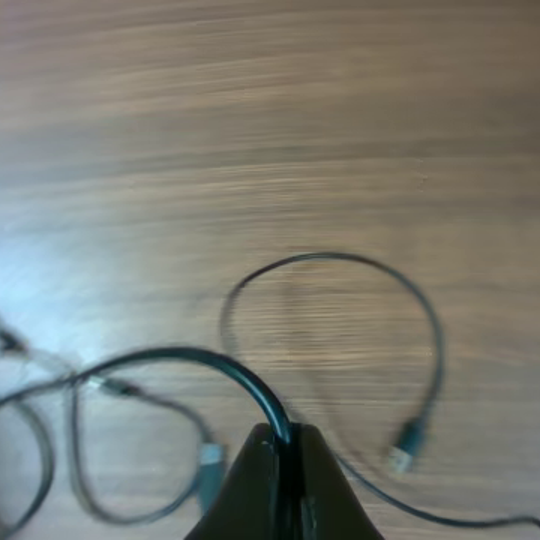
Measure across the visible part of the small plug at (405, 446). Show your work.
Physical span ~ 3.5 cm
Endpoints: (393, 471), (419, 422)
Apparent span = sqrt((419 - 393)**2 + (471 - 422)**2) = 55 px
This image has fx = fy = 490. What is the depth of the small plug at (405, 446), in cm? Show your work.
Depth = focal length * physical span / apparent span = 490 * 3.5 / 55 = 31.2 cm
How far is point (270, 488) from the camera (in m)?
0.07
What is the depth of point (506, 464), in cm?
30.2
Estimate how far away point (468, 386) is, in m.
0.32
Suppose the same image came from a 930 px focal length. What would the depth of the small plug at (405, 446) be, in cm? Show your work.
Depth = focal length * physical span / apparent span = 930 * 3.5 / 55 = 59.2 cm
